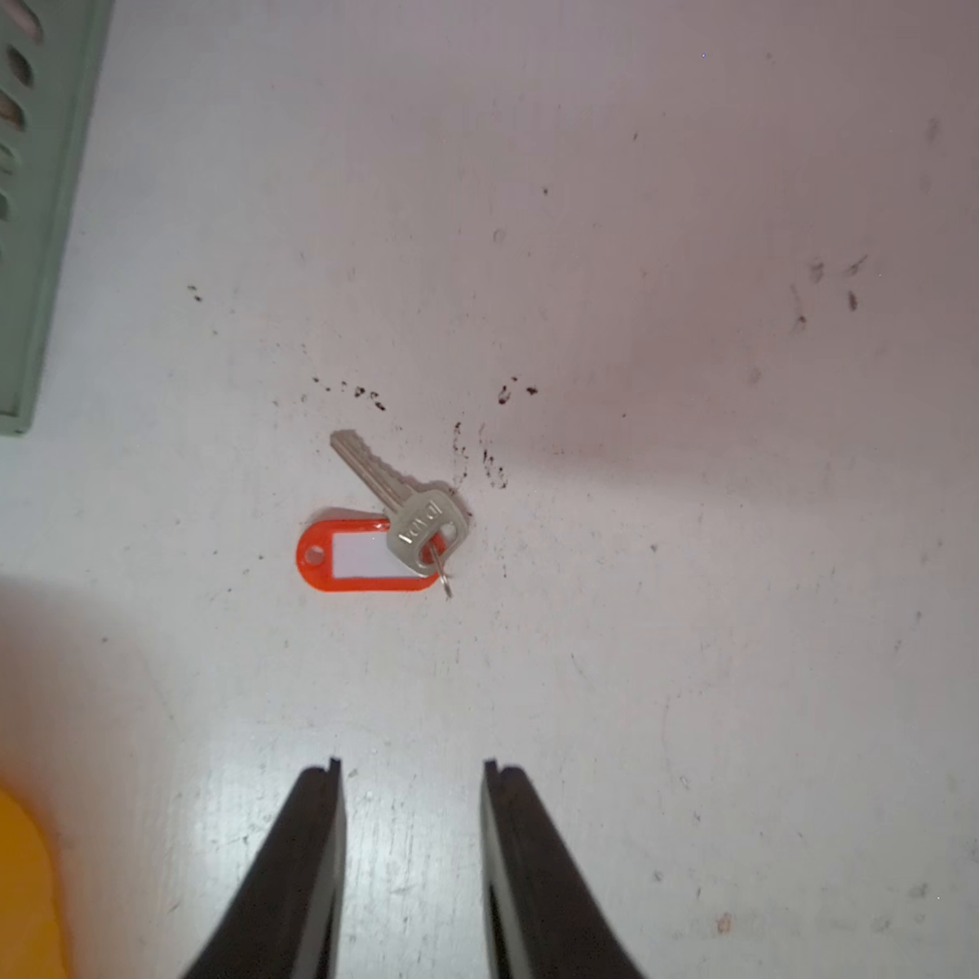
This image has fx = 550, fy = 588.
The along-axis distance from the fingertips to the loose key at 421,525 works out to 9 centimeters.
